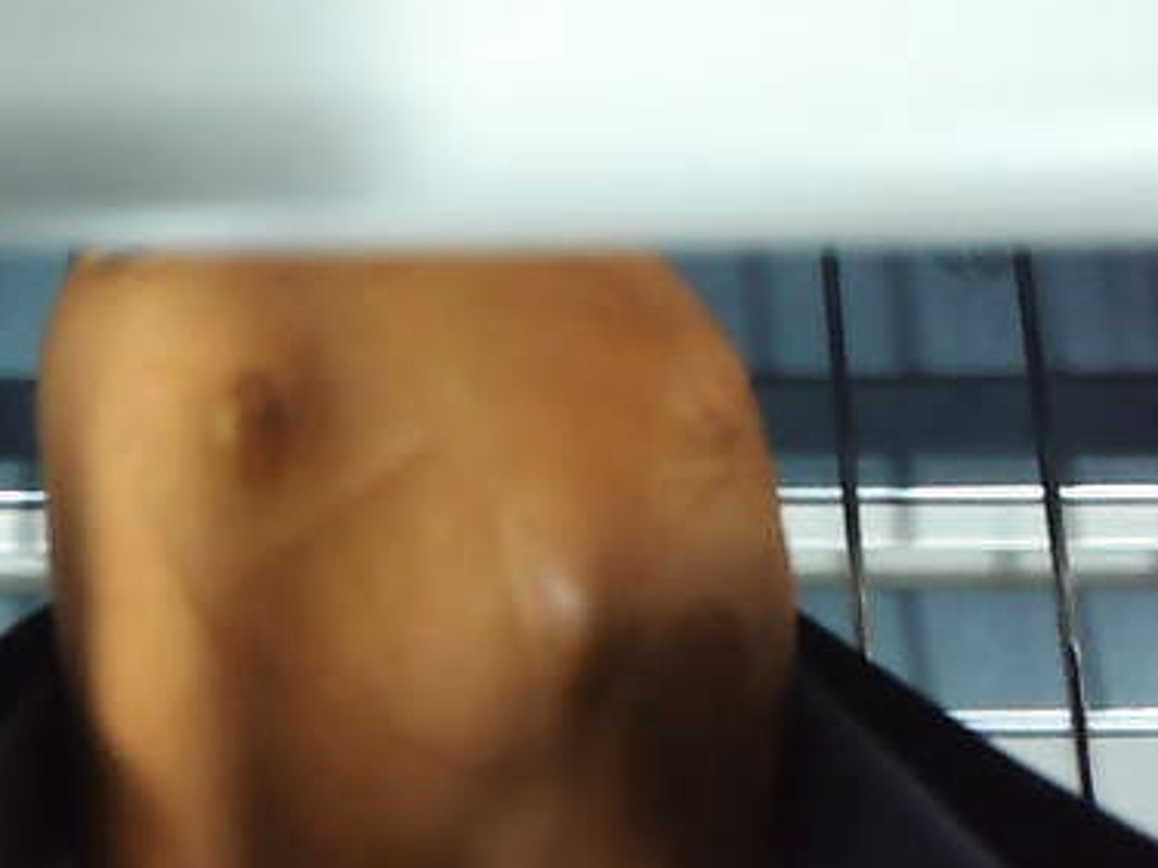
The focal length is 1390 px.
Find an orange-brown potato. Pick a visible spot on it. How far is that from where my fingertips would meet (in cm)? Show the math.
Where the fingertips would meet: at (436, 619), depth ≈ 13.4 cm
Orange-brown potato: at (418, 548), depth ≈ 9.2 cm
Forward = object depth - fingertip depth = 9.2 - 13.4 = -4.2 cm
Right of the fingertips ≈ -0.1 cm
Down from the fingertips ≈ -1.3 cm
Total distance = sqrt(forward^2 + right^2 + down^2) = sqrt((-4.2)^2 + (-0.1)^2 + (-1.3)^2) = 4.4 cm
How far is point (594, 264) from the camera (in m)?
0.100
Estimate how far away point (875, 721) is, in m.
0.105
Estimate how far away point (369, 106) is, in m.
0.061
